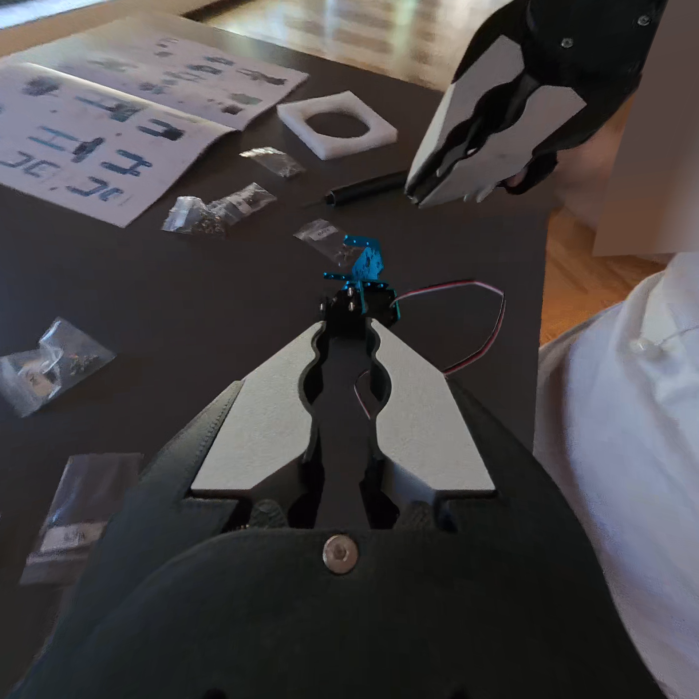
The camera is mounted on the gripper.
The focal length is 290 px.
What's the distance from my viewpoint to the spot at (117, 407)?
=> The spot at (117, 407) sits about 19.4 centimetres away.
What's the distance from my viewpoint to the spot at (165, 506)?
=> The spot at (165, 506) sits about 6.1 centimetres away.
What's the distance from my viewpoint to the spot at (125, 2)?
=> The spot at (125, 2) sits about 267.8 centimetres away.
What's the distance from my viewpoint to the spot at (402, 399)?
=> The spot at (402, 399) sits about 8.7 centimetres away.
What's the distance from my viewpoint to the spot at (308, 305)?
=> The spot at (308, 305) sits about 25.1 centimetres away.
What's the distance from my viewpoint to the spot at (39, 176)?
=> The spot at (39, 176) sits about 29.4 centimetres away.
